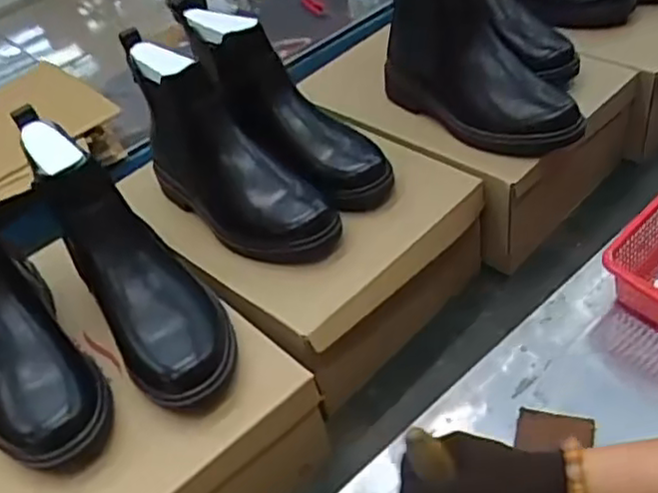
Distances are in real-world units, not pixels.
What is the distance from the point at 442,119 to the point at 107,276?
1.324ft

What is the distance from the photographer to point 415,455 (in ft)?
1.478

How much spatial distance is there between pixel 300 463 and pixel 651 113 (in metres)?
0.588

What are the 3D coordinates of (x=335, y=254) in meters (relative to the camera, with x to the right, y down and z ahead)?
(0.007, 0.008, 0.652)

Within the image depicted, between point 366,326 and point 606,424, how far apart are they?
0.772 ft

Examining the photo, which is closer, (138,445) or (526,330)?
(138,445)

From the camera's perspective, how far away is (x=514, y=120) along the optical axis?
0.685m

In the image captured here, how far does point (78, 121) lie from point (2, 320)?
0.548 meters

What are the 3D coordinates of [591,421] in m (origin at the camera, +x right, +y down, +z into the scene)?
(0.233, 0.155, 0.584)

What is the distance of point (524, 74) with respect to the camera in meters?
0.669

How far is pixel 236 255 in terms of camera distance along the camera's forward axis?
0.674 metres

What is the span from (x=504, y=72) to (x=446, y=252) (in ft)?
0.603

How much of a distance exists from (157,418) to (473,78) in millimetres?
430

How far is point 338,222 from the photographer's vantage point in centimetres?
64.4

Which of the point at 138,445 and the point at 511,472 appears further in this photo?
the point at 138,445

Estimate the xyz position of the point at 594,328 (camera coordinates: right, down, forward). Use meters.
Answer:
(0.265, 0.082, 0.661)

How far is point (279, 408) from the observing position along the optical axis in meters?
0.546

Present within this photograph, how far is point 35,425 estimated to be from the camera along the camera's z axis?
51.6cm

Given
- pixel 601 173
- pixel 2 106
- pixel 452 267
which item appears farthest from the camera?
pixel 2 106

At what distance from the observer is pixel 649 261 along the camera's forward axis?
2.379ft

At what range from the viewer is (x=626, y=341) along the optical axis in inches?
25.56

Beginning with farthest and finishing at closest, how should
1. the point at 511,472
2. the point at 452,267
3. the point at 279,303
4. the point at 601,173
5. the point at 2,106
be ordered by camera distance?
the point at 2,106 > the point at 601,173 > the point at 452,267 > the point at 279,303 > the point at 511,472

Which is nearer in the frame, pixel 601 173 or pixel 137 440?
pixel 137 440
